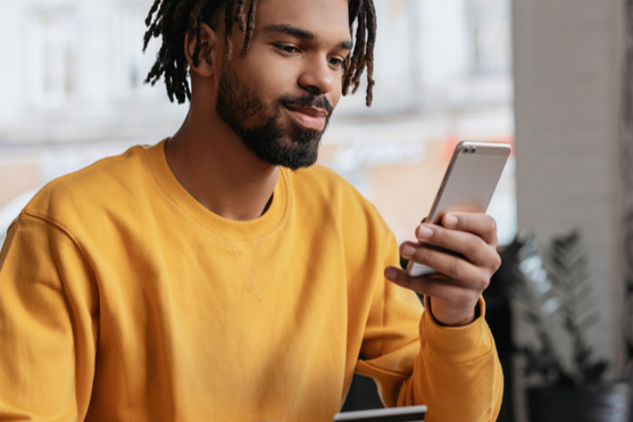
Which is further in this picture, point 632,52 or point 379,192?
point 379,192

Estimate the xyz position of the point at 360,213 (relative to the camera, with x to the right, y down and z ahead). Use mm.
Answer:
(67, 3, 1269)

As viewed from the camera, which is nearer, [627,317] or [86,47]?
[627,317]

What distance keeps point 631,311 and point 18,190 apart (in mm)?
3138

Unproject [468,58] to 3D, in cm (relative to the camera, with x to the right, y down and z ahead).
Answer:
(70, -70, 386)

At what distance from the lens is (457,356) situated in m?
1.05

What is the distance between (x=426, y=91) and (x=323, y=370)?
3.02m

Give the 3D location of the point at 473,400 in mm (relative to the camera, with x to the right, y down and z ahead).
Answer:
(201, 244, 1073)

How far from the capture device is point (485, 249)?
3.13 feet

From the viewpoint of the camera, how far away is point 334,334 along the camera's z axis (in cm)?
115

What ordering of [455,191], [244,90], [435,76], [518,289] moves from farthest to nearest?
[435,76], [518,289], [244,90], [455,191]

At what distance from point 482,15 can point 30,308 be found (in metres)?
3.22

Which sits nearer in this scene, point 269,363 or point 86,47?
point 269,363

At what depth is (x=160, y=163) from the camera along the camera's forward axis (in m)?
1.12

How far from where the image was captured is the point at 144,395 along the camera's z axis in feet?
3.37

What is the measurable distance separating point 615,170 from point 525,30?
650 millimetres

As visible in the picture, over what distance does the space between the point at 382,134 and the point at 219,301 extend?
3.07 m

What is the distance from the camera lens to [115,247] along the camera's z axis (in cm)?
101

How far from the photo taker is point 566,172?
3091 millimetres

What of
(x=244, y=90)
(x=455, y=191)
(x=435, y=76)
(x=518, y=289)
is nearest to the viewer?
(x=455, y=191)

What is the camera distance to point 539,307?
2888 mm

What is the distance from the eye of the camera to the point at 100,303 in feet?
3.22

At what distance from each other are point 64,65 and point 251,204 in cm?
373
